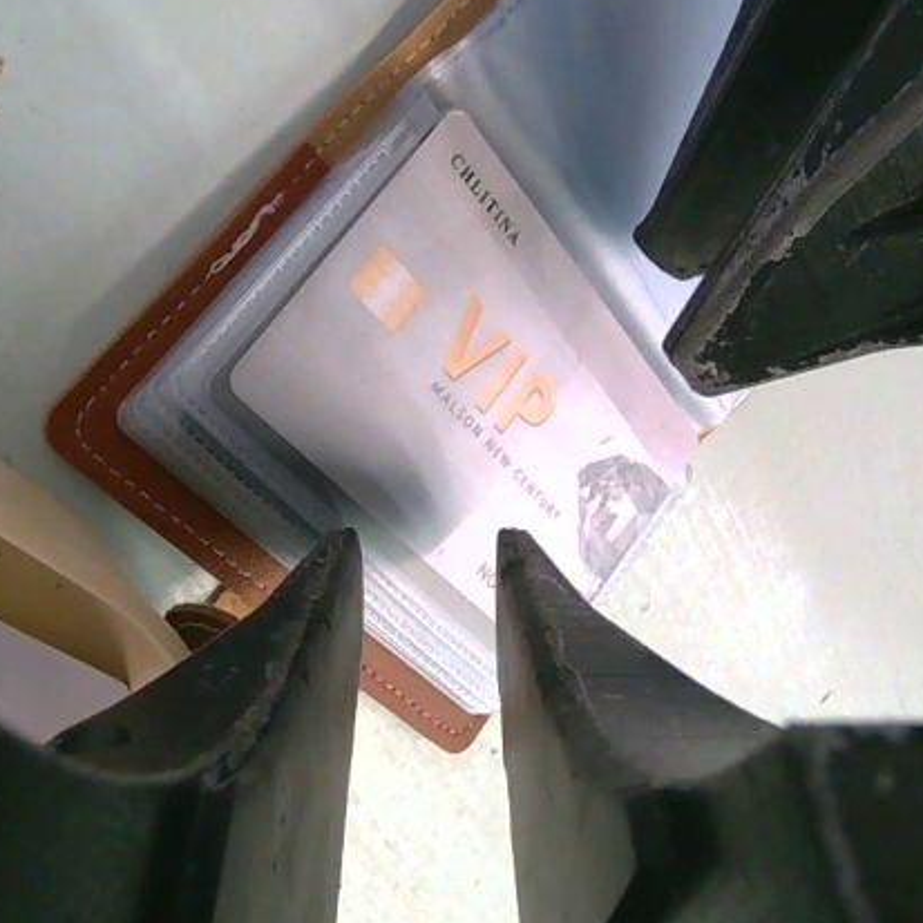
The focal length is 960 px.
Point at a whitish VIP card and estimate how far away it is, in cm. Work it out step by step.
Pixel: (414, 372)
Edge pixels: (374, 517), (584, 282)
Apparent size = sqrt((584 - 374)^2 + (517 - 282)^2) = 315 px
Actual size ≈ 5.3 cm
Depth = focal length * actual size / apparent size = 960 * 5.3 / 315 = 16.2 cm
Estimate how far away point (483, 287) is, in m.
0.151
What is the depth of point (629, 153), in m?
0.171
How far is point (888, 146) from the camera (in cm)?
10.7
